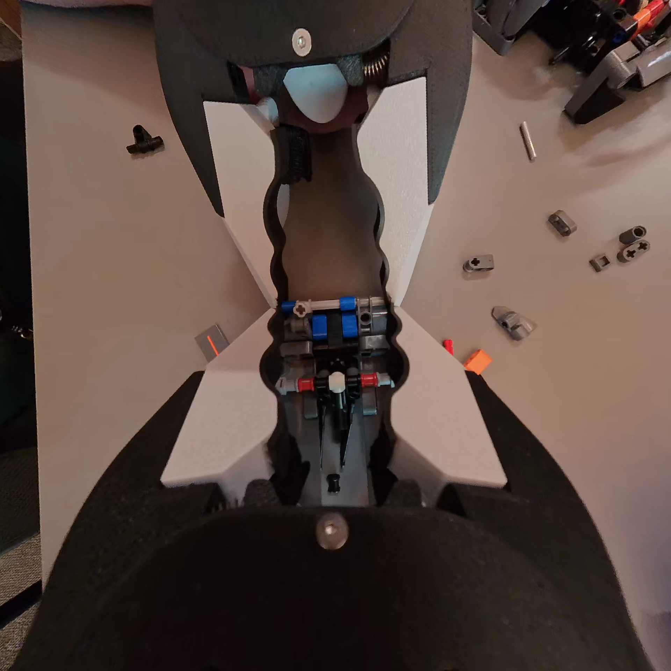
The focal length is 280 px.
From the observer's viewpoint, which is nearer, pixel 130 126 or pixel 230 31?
pixel 230 31

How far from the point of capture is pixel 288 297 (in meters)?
0.17

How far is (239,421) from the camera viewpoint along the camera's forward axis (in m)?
0.07

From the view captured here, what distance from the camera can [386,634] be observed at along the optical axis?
0.04 metres

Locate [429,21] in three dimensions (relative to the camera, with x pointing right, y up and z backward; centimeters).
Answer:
(2.8, 9.3, -8.3)

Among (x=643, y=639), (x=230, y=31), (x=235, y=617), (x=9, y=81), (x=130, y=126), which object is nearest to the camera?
(x=235, y=617)

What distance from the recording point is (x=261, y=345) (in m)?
0.10

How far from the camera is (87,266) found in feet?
0.62

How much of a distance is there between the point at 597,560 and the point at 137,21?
363 millimetres

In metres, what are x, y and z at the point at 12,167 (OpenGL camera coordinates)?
(-0.246, 0.128, -0.215)

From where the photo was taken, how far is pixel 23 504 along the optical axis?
23.2cm

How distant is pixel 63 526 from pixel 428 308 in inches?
10.05

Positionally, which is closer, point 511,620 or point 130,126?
point 511,620

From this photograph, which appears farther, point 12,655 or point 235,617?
point 12,655

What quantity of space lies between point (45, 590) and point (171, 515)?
19 millimetres

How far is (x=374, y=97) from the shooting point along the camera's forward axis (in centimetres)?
10.1

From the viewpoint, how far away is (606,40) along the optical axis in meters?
0.15

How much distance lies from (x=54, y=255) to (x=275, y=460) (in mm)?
228

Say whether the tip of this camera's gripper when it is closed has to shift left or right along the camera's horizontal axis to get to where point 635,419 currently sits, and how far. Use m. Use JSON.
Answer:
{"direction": "right", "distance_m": 0.159}

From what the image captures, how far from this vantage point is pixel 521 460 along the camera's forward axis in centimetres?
6.5

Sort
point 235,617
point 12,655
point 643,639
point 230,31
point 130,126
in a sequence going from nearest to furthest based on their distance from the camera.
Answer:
point 235,617
point 230,31
point 643,639
point 130,126
point 12,655

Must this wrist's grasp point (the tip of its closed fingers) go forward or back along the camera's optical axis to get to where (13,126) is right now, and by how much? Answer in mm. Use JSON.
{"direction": "forward", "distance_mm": 95}

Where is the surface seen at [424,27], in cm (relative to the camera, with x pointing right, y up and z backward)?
(2.6, 9.2, -8.4)

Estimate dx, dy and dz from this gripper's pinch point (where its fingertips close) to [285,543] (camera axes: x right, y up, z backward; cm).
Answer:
(-0.9, -5.0, 10.5)

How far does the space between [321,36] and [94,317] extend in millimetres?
198

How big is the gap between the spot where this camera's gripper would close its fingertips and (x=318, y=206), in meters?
0.07

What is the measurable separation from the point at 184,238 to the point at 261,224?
9.1 cm
